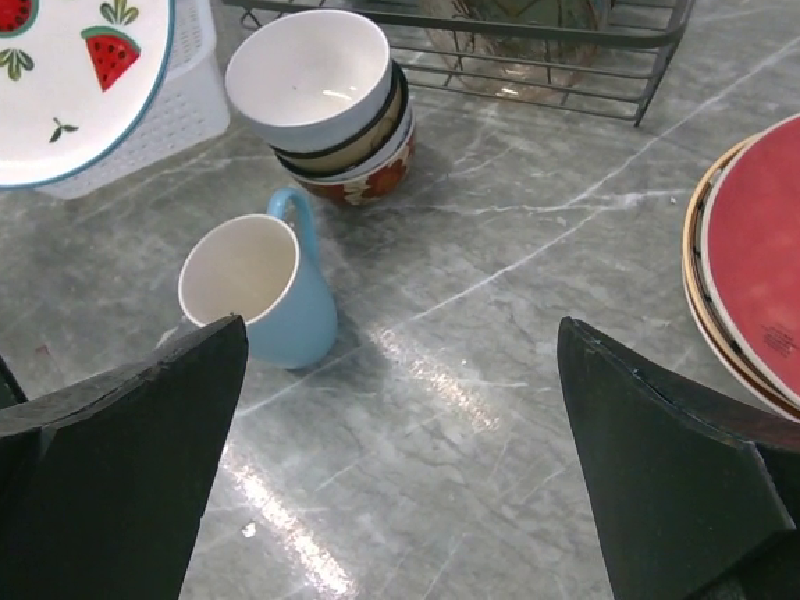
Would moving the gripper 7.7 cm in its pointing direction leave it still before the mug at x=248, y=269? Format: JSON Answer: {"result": true}
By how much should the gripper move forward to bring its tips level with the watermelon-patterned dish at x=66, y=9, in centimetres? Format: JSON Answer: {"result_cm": 24.0}
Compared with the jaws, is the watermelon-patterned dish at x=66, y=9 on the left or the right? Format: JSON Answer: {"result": "left"}
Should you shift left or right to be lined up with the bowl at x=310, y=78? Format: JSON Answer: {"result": "left"}
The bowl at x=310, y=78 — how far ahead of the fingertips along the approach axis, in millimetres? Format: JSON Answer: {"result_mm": 286}
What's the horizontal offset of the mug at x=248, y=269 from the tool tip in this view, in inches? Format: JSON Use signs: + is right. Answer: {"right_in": -4.5}
